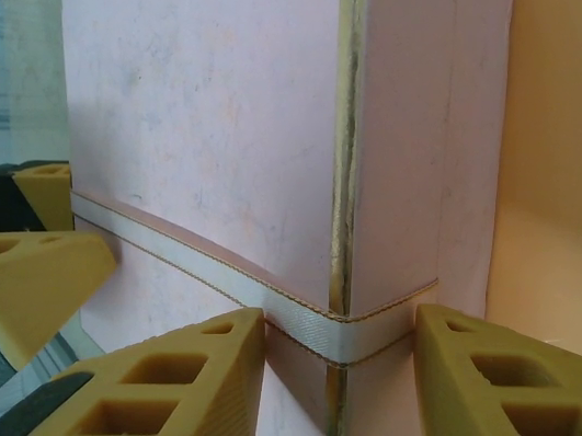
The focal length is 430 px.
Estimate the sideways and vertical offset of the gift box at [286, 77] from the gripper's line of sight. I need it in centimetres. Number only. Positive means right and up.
[-1.1, 5.2]

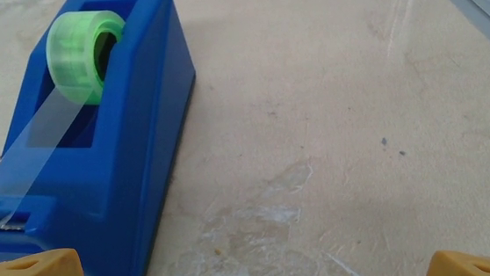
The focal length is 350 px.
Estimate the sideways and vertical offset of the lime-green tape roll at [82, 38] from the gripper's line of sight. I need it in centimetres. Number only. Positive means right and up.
[-7.3, 4.6]

